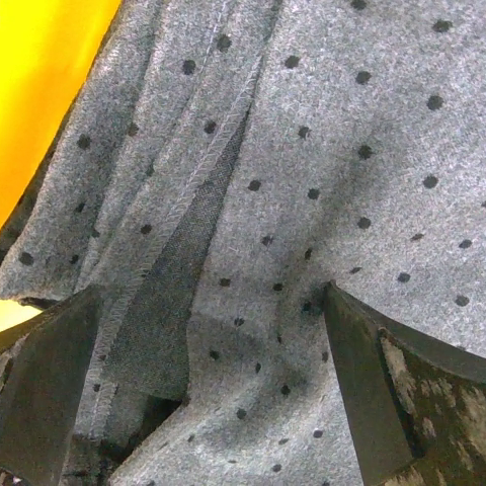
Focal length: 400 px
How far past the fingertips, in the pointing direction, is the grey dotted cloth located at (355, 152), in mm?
Around 22 mm to go.
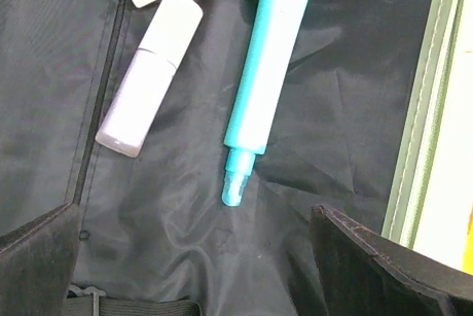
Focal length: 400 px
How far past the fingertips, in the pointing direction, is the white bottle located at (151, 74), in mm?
Around 141 mm to go.
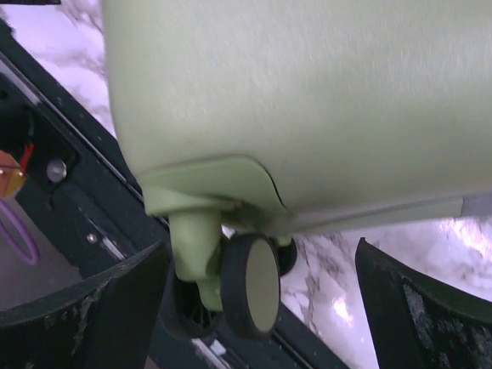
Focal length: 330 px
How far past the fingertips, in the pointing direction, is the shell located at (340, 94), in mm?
Around 20 mm to go.
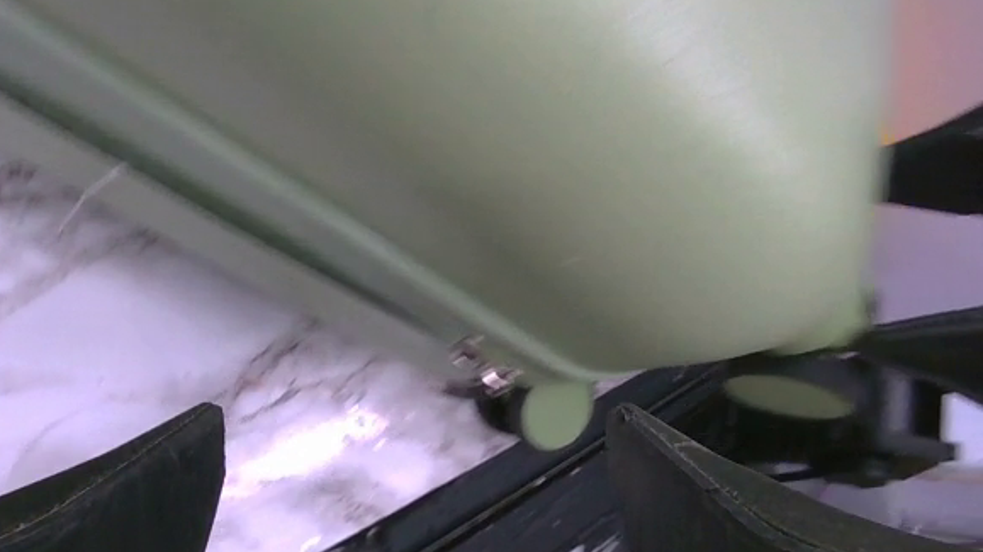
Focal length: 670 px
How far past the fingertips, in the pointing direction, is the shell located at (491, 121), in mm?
Around 50 mm to go.
